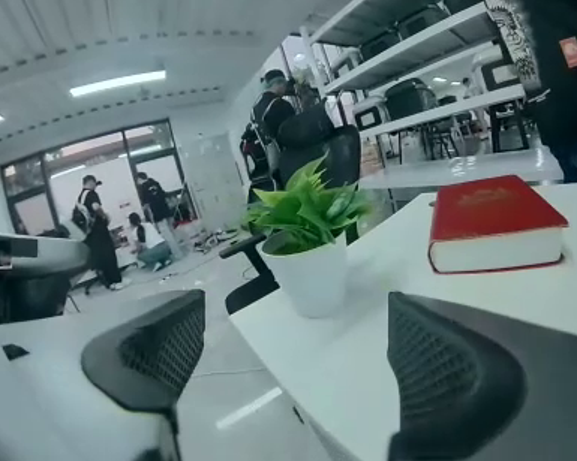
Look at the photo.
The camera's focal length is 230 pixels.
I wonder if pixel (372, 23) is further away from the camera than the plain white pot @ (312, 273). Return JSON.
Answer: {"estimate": true}
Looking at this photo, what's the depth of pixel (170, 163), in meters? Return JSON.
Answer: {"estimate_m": 4.23}
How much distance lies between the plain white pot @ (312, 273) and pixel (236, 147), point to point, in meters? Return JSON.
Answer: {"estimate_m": 4.87}
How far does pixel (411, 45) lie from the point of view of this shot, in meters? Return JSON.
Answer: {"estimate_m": 0.90}
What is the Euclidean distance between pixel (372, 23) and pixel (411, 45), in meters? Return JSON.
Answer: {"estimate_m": 0.71}
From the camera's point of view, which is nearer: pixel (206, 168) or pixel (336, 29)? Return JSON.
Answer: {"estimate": "pixel (336, 29)"}
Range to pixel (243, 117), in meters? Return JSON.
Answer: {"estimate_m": 4.63}
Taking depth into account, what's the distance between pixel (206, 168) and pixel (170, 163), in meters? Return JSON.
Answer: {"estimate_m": 0.85}
